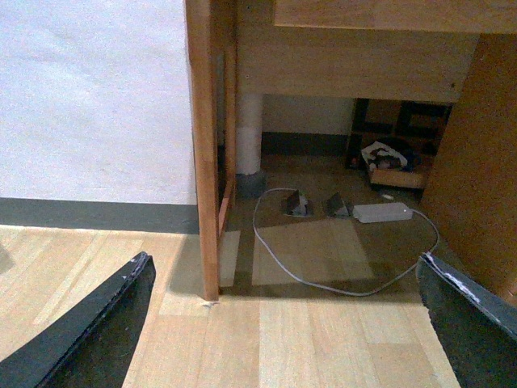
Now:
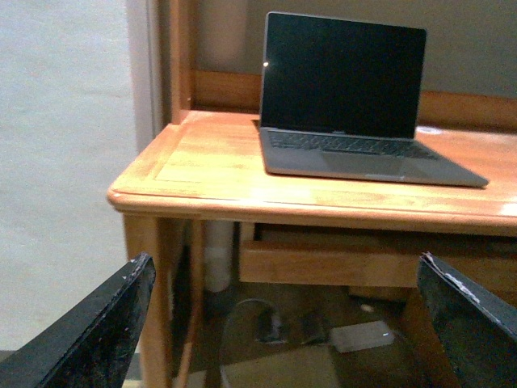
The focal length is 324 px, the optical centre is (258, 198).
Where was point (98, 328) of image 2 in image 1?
on the gripper
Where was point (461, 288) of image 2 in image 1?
on the gripper
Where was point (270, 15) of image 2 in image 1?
out of view
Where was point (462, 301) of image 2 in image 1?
on the gripper
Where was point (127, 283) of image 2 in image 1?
on the gripper
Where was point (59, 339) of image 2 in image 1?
on the gripper
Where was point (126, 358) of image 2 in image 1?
on the gripper
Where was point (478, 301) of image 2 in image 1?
on the gripper
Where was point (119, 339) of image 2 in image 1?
on the gripper
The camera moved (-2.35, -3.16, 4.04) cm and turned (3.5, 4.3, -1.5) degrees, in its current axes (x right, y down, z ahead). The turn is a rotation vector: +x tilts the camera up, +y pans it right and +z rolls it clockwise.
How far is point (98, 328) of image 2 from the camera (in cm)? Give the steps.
Match in image 1: it moves with the camera, so can't triangulate
Depth ≈ 7.0 cm
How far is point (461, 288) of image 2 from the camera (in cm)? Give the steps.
Match in image 1: it moves with the camera, so can't triangulate
Depth ≈ 8.1 cm
